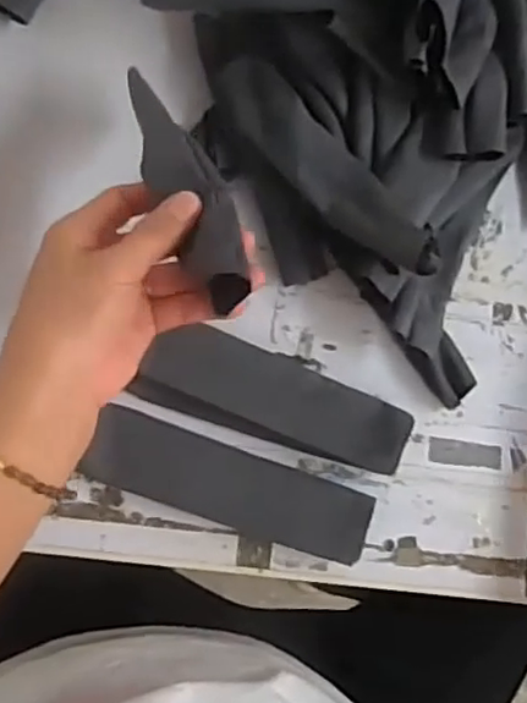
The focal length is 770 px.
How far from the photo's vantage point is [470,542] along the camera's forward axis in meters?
0.507

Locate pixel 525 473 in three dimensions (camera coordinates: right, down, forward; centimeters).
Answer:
(17.9, 8.5, 51.9)

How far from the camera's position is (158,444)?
479 millimetres

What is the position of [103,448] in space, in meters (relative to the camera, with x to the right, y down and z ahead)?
(-0.100, 0.062, 0.477)

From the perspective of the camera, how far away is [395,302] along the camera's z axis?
0.483 m

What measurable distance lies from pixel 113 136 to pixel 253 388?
194 millimetres

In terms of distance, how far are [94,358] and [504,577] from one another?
0.314m

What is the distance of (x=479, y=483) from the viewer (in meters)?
0.514

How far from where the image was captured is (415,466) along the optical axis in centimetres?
51.1

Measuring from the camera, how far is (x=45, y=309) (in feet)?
1.219

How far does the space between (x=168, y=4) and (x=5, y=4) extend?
0.108 metres

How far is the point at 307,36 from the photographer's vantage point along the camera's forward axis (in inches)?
19.27

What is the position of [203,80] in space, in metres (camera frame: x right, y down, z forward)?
(-0.040, -0.178, 0.524)

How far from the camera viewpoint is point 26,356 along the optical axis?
36.1cm

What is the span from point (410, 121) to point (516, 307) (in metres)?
0.147

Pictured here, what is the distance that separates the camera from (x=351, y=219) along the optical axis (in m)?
0.457

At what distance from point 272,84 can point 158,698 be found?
367 mm
